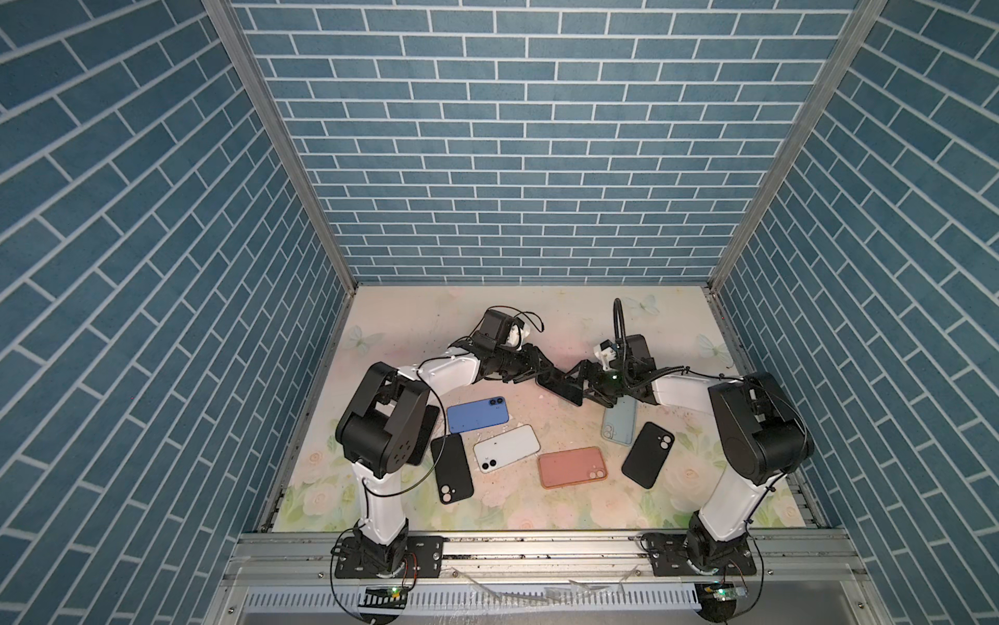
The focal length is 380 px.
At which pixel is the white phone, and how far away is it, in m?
(515, 444), 0.902 m
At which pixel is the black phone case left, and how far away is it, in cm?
(452, 471), 85.9 cm
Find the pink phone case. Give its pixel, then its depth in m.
(567, 467), 0.871 m
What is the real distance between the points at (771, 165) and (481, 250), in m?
0.796
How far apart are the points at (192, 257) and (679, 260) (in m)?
1.192
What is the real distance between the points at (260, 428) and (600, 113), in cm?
102.7
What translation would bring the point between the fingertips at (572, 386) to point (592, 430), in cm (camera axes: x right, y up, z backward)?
4.6, -10.2, 3.3
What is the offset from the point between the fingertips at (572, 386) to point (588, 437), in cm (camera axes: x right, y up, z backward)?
3.2, -11.4, 4.6
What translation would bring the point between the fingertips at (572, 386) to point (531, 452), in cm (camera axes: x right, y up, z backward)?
-10.4, -14.2, 7.3
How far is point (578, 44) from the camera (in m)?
0.763
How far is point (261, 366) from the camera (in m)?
0.842
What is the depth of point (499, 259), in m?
1.195
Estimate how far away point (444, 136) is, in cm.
90.6
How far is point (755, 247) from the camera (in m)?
1.073
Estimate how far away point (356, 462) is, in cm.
53.9
